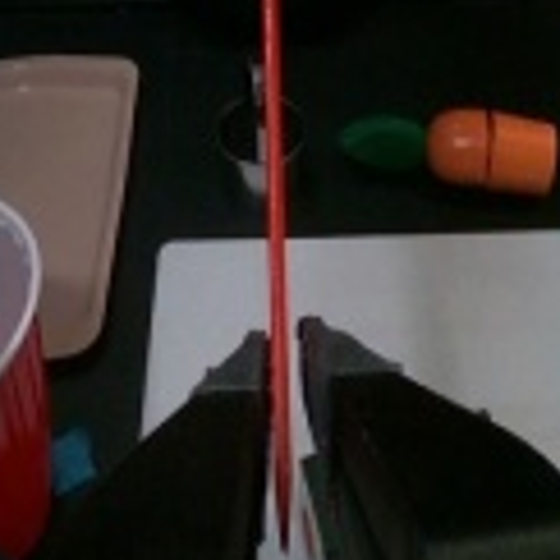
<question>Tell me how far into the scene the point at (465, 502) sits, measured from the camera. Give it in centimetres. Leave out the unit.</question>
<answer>7.9</answer>
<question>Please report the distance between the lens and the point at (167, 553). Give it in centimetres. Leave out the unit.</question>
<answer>7.5</answer>
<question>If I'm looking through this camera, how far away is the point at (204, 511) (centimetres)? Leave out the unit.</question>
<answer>8.2</answer>
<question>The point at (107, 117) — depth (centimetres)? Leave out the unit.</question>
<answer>46.1</answer>
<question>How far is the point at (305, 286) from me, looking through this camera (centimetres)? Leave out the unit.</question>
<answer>38.5</answer>
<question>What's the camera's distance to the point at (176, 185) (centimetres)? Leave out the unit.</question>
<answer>43.2</answer>
